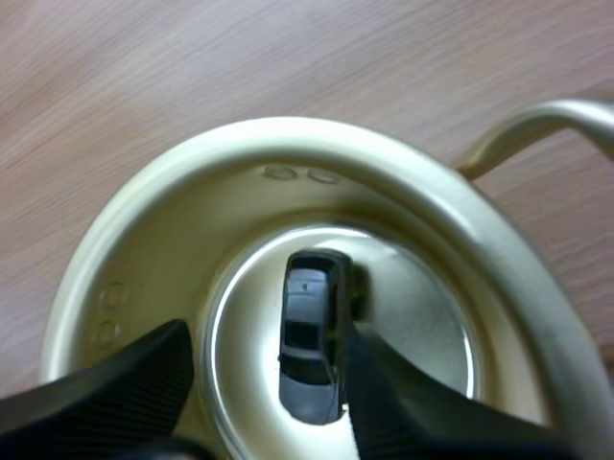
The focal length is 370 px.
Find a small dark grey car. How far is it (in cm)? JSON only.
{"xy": [313, 350], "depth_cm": 12.1}
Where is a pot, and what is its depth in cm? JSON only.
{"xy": [536, 126], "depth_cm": 13.7}
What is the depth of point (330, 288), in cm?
12.3
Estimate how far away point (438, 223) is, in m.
0.087
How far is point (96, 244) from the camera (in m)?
0.125
